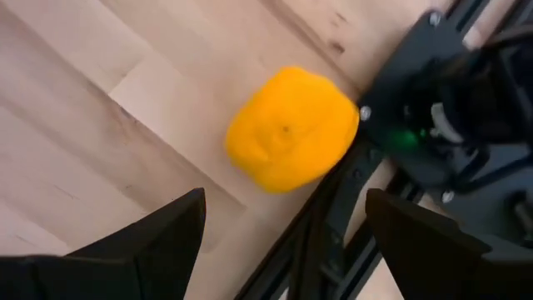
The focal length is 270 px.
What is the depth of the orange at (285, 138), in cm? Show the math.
Actual size ≈ 7.2 cm
Opposite edges: (250, 176), (335, 86)
Apparent size = √((335 − 250)² + (176 − 86)²) = 124 px
Distance from the camera = focal length × actual size ÷ apparent size = 270 × 7.2 ÷ 124 = 15.7 cm
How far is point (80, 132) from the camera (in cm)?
18.1
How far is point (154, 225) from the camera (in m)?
0.071
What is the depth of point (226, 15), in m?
0.206
